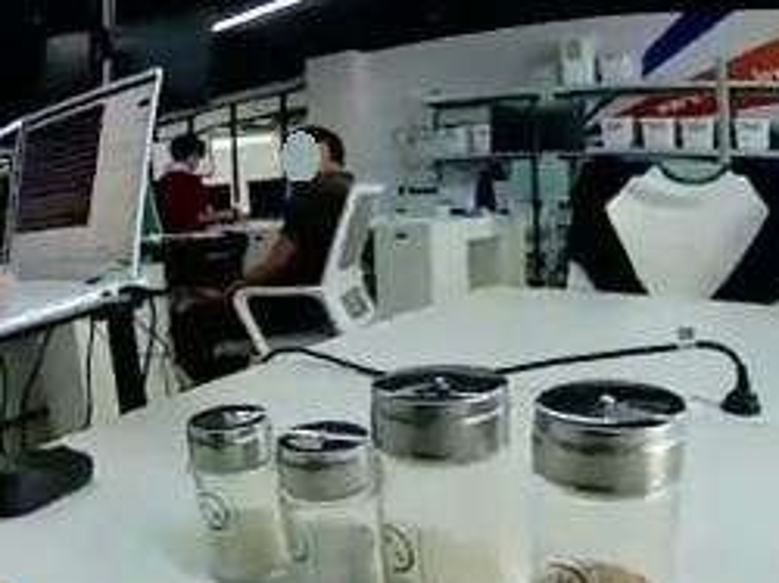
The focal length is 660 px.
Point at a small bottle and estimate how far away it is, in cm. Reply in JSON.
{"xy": [229, 434], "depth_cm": 31.4}
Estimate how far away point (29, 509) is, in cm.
40.9
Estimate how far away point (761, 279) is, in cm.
111.9
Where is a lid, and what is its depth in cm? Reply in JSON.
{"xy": [609, 434], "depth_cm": 20.9}
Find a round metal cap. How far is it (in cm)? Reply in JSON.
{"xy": [325, 453], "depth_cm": 28.3}
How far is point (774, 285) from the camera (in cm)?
110.5
